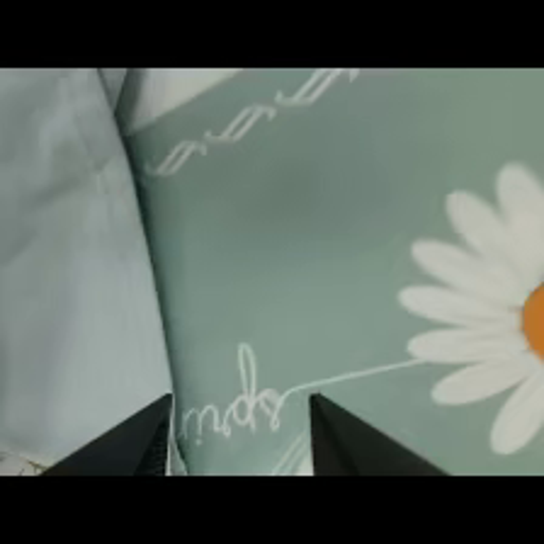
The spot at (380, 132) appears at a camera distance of 20.2 centimeters.
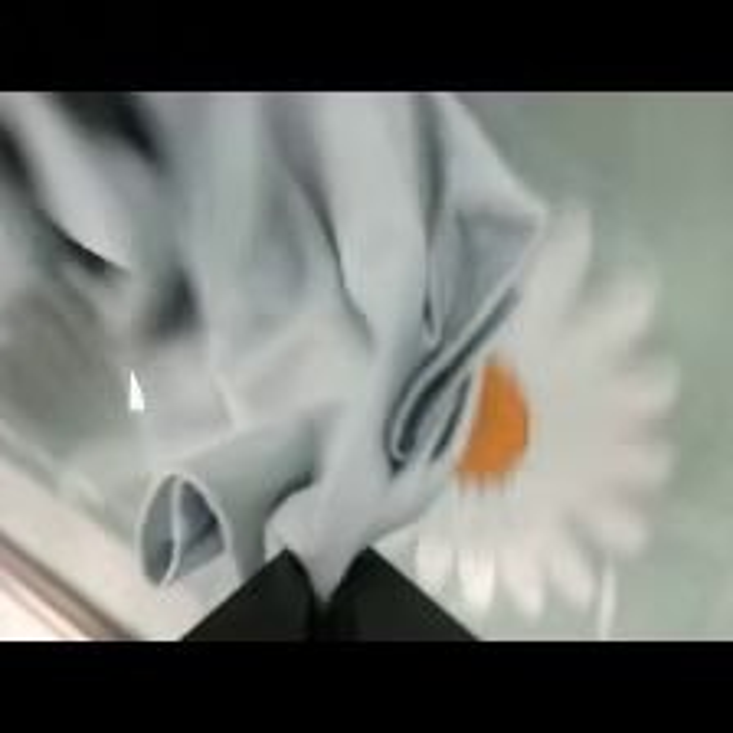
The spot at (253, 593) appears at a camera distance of 14.9 centimeters.
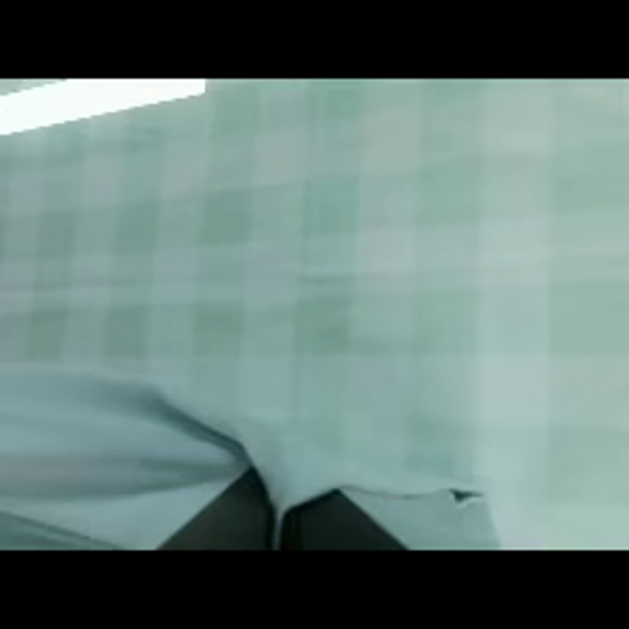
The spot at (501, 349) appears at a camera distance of 37.8 centimeters.
